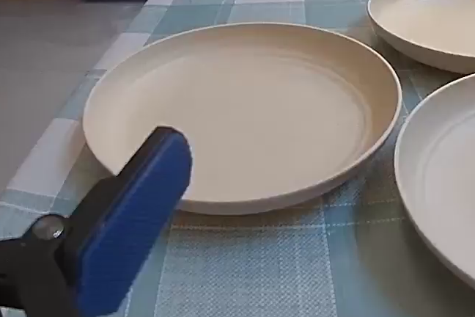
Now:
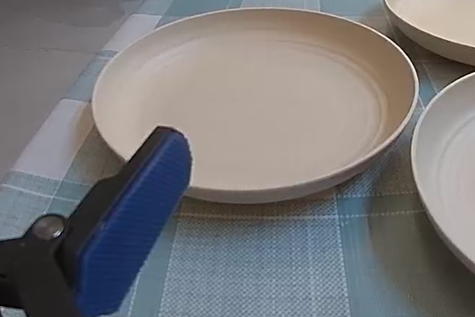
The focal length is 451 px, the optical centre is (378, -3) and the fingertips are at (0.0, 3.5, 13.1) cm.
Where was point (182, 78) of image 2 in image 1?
[172, 93]
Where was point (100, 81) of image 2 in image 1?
[90, 99]
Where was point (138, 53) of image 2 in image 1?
[128, 71]
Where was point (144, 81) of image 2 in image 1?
[133, 98]
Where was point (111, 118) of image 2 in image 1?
[102, 135]
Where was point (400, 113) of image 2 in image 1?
[384, 122]
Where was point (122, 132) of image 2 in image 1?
[113, 148]
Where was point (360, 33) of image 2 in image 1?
[344, 44]
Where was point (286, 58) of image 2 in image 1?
[273, 71]
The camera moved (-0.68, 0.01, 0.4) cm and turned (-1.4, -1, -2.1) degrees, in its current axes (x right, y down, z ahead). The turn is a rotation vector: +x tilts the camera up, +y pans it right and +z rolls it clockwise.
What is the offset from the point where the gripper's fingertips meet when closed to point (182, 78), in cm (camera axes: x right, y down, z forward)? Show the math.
In image 1: (172, 93)
Lens distortion: too large to triangulate
Depth by eye ~ 28.2 cm
Right of the camera ~ -13.4 cm
Down from the camera ~ 5.5 cm
From the fingertips = (right, down, depth) - fingertips = (-13.4, 5.5, 28.2) - (0.0, 3.5, 13.1) = (-13.4, 2.0, 15.1) cm
Between the fingers? no
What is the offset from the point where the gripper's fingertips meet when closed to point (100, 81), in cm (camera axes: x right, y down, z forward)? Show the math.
In image 1: (90, 99)
Lens distortion: too large to triangulate
Depth by eye ~ 23.2 cm
Right of the camera ~ -16.9 cm
Down from the camera ~ 5.0 cm
From the fingertips = (right, down, depth) - fingertips = (-16.9, 5.0, 23.2) - (0.0, 3.5, 13.1) = (-16.9, 1.5, 10.1) cm
Between the fingers? no
